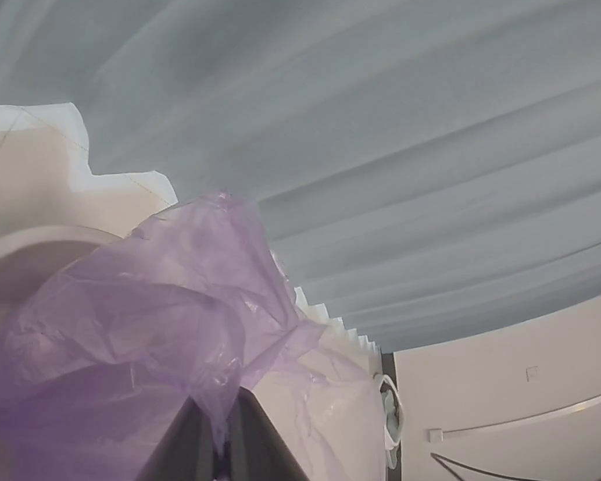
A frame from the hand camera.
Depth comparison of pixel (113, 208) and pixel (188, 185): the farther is pixel (188, 185).
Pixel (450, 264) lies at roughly 32.8 in from the camera.
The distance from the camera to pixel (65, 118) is 14.5 in.
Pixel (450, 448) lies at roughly 64.8 in from the camera.
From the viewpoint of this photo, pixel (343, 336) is 52.3 in away.
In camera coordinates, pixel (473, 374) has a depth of 67.5 in.
